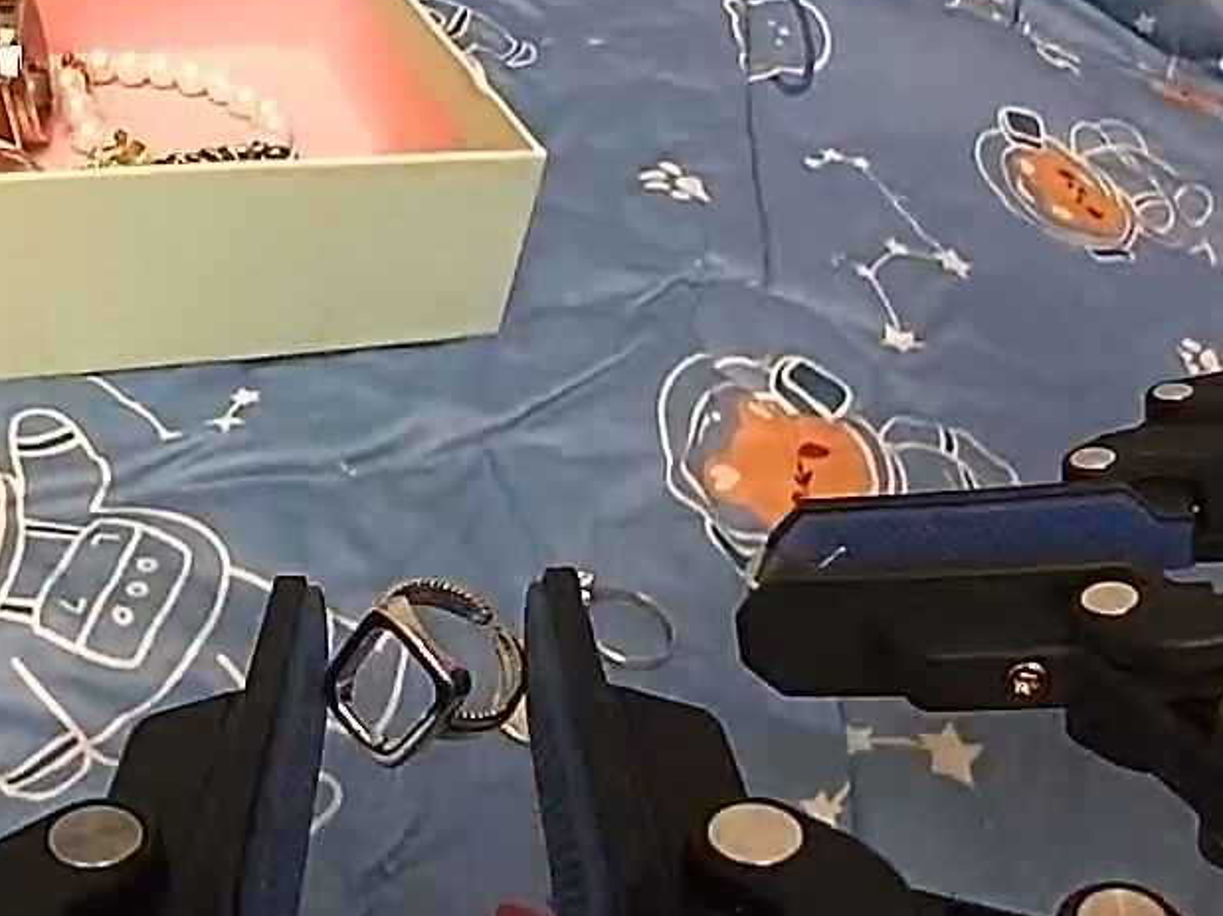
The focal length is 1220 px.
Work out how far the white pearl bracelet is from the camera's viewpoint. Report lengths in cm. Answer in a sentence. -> The image puts the white pearl bracelet at a depth of 33.3 cm.
